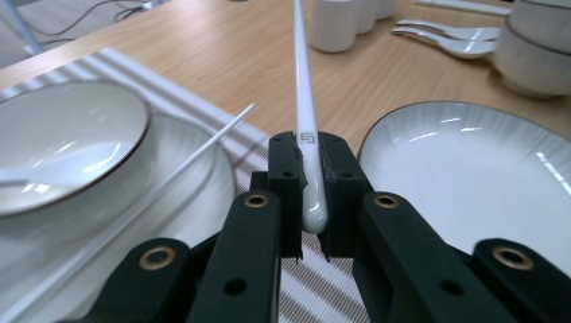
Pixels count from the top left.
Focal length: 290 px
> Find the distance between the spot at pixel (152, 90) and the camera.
Around 323 mm.
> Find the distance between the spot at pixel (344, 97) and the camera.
Around 317 mm.
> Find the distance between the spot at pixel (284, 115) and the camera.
Around 297 mm.
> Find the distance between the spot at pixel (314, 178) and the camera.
Around 96 mm.
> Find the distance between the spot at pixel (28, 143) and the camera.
Around 185 mm.
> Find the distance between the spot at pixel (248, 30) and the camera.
Around 422 mm.
